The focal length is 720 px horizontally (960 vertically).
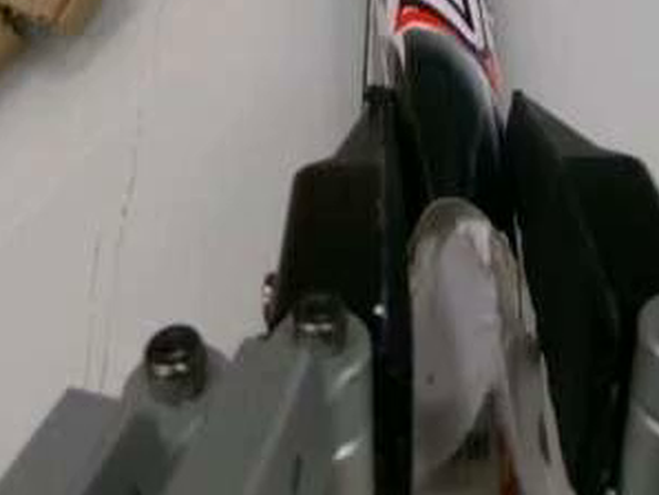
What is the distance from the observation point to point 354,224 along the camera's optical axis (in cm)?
10.1

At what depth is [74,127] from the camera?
0.593 ft

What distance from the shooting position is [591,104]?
0.502 ft

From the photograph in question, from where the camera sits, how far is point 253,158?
16.5cm

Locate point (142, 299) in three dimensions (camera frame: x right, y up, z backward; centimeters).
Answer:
(-3.8, -0.7, -15.2)

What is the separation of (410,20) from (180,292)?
0.206ft

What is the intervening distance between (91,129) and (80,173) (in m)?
0.01

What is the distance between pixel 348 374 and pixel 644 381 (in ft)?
0.12

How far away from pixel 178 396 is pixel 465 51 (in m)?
0.07

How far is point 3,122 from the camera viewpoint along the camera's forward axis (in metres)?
0.19

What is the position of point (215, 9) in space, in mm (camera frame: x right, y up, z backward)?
(-31, 49, -193)

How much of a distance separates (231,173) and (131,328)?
0.03 meters

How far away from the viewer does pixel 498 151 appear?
12.5cm

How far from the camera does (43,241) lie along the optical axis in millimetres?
165

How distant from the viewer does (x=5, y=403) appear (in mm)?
147

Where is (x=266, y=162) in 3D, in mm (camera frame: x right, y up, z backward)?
(-14, 15, -163)

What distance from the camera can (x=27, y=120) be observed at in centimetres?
18.5

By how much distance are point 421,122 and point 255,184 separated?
0.158 feet
